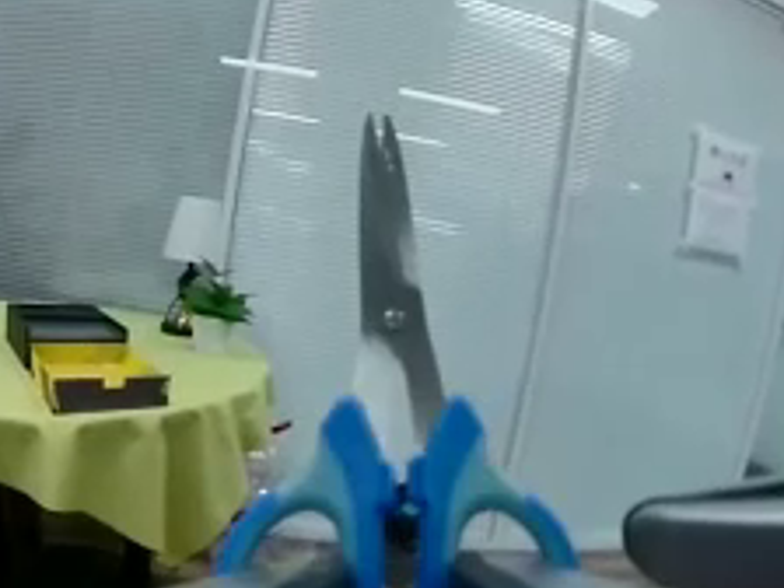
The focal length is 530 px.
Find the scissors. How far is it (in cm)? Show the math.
Pixel: (351, 488)
Edge pixels: (234, 529), (479, 425)
Span in the image = sqrt((479 - 234)^2 + (529 - 425)^2) = 266 px
True span: about 5.9 cm
Distance = focal length * true span / span in the image = 530 * 5.9 / 266 = 11.8 cm
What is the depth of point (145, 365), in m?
0.949
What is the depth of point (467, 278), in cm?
175.1
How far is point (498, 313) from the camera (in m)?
1.778
